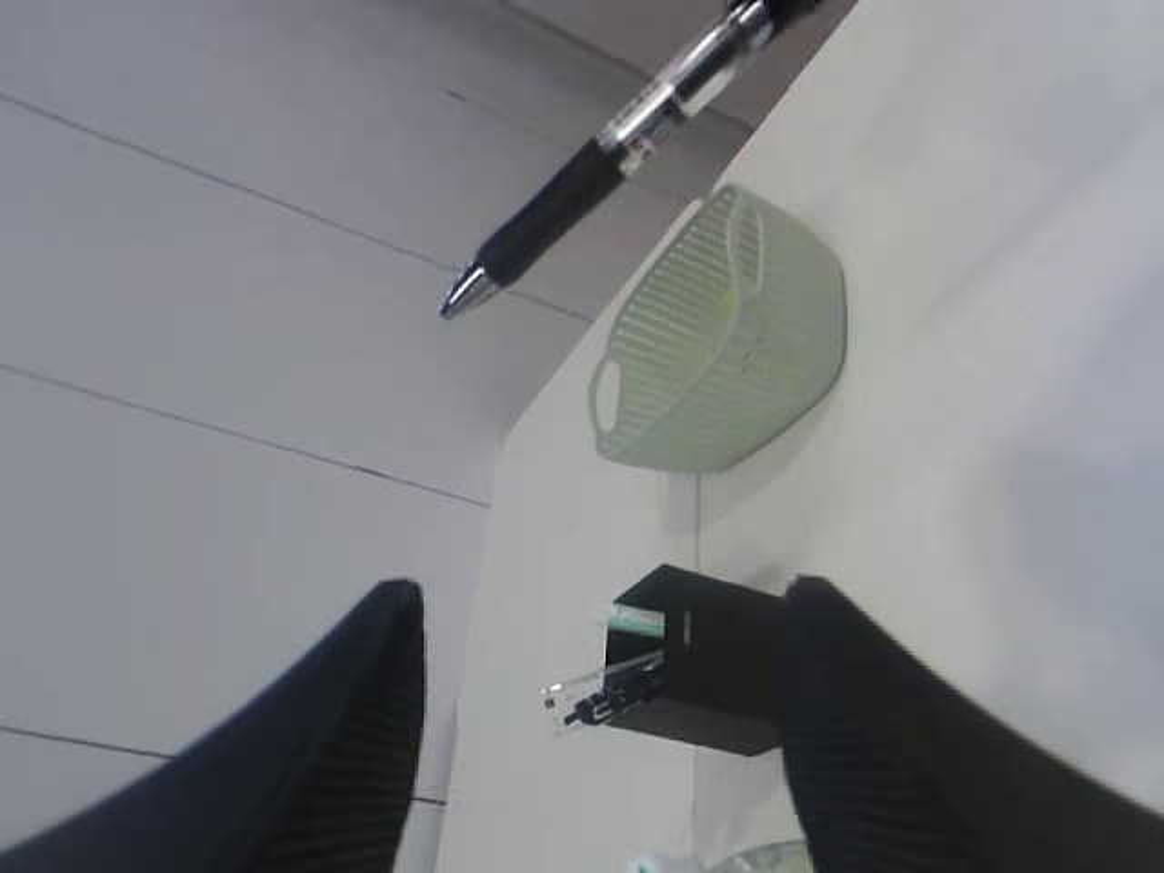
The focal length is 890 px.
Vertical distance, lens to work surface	0.327 m.
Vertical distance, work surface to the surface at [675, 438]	0.065 m.
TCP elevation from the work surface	0.278 m.
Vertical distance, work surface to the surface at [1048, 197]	0.000 m.
